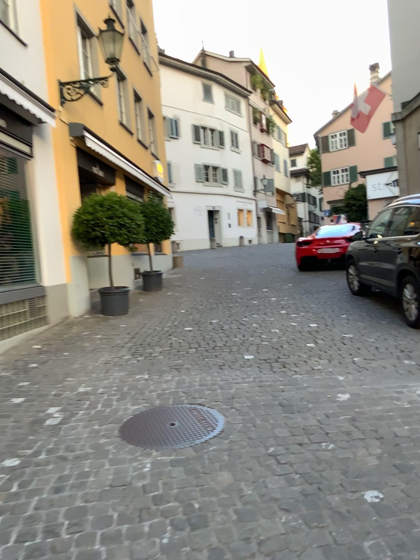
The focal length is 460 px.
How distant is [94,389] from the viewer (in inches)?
159

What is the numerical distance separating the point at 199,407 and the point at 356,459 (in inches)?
49.6

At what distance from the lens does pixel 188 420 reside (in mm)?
3256

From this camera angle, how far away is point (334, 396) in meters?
3.60

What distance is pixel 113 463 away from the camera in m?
2.70

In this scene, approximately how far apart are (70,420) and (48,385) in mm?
938

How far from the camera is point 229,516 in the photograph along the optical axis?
2137mm

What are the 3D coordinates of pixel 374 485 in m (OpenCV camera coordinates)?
(0.84, 1.08, 2.35)

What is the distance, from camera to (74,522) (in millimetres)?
2164

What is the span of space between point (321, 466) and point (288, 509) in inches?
18.4

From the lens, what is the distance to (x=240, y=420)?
3.22 metres

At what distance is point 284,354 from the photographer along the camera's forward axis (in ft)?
15.7

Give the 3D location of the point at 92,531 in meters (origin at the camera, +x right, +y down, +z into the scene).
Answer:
(-0.53, 1.17, 2.09)

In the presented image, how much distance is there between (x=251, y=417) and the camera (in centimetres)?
325

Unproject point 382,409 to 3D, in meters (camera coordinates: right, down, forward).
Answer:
(1.25, 0.97, 3.33)
